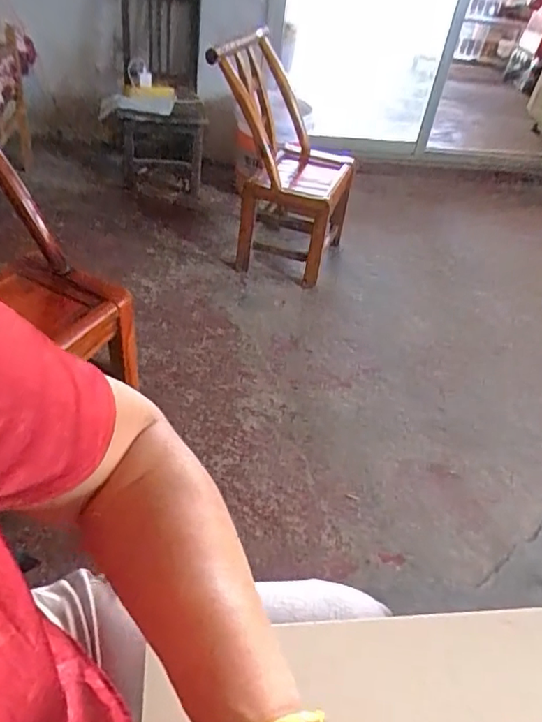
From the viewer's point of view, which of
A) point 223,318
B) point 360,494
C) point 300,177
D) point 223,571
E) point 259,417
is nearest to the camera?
point 223,571

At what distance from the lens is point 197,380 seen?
1544 mm

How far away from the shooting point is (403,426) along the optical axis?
1501 mm

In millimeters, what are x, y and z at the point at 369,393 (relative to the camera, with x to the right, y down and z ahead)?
(285, 94, 1578)

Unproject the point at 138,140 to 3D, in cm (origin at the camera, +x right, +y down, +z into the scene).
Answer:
(-50.2, -83.7, 207.8)

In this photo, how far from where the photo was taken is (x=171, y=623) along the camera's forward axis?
0.274m

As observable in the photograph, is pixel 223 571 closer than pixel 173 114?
Yes

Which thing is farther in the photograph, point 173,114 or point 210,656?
point 173,114

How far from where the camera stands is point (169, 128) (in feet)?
6.091

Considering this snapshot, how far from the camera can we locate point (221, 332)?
1.628m

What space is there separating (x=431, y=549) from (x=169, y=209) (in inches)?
57.46

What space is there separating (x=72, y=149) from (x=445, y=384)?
5.098 ft

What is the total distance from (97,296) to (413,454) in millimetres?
878

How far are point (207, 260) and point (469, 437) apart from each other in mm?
1016

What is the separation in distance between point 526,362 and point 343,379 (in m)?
0.627

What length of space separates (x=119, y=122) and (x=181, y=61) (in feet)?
0.980

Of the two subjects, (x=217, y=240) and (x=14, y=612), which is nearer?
(x=14, y=612)

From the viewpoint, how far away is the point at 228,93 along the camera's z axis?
5.337ft

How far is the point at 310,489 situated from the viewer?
130.1 centimetres

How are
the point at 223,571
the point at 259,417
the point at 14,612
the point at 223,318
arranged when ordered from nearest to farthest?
the point at 14,612 < the point at 223,571 < the point at 259,417 < the point at 223,318

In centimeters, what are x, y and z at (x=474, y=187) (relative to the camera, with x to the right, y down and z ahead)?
(87.3, -74.4, 234.7)

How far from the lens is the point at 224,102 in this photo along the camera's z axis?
169.0 cm

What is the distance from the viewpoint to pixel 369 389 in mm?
1591
